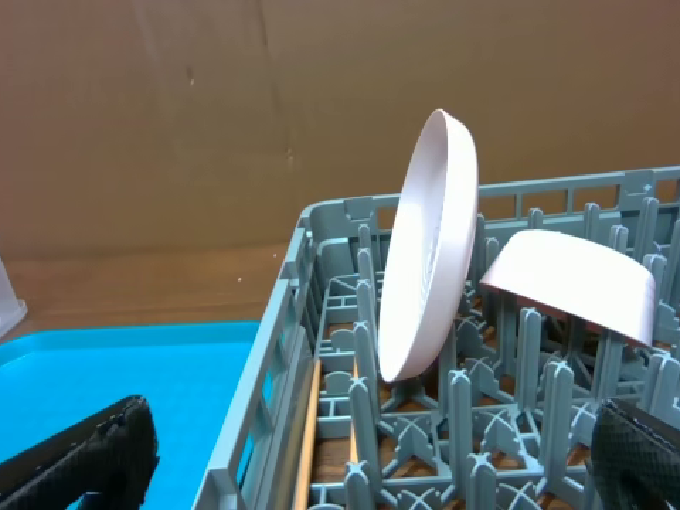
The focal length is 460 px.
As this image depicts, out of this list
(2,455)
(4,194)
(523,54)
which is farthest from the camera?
(4,194)

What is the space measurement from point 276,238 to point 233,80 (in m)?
0.213

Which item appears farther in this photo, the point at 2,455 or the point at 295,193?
the point at 295,193

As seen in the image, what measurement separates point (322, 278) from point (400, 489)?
24.4cm

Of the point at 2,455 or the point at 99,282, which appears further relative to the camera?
the point at 99,282

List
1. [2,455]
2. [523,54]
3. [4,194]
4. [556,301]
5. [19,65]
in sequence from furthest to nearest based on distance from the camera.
[4,194]
[19,65]
[523,54]
[2,455]
[556,301]

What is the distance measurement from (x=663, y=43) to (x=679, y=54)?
0.023 meters

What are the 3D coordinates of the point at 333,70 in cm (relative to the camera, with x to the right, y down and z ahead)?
(-0.7, -21.9, 54.4)

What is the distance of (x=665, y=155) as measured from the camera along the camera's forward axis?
53.7 centimetres

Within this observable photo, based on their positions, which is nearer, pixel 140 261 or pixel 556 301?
pixel 556 301

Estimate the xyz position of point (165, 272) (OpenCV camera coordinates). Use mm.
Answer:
(-227, 23, 617)

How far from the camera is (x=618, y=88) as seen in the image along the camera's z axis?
0.512 metres

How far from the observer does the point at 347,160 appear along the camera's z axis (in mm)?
592

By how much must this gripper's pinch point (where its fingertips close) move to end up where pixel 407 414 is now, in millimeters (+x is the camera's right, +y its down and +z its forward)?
(39, 72, 209)

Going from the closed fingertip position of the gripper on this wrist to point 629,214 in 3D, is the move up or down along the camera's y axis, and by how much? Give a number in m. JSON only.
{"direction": "up", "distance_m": 0.075}

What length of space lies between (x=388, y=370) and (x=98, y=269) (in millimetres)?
516

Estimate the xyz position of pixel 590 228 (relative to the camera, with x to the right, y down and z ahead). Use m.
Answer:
(0.247, -0.026, 0.435)

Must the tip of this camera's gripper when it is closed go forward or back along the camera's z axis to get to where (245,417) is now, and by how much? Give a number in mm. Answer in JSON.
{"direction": "forward", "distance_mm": 125}

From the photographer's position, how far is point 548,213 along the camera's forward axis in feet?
1.579

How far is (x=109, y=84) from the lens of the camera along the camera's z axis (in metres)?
0.586

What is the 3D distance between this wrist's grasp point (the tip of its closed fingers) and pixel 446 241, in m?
0.144

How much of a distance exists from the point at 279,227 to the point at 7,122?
1.238 feet

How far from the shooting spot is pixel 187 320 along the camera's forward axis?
500mm

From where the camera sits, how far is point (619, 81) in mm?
508

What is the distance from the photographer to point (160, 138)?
60.9cm

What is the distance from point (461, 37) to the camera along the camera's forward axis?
511mm

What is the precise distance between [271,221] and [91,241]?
0.274m
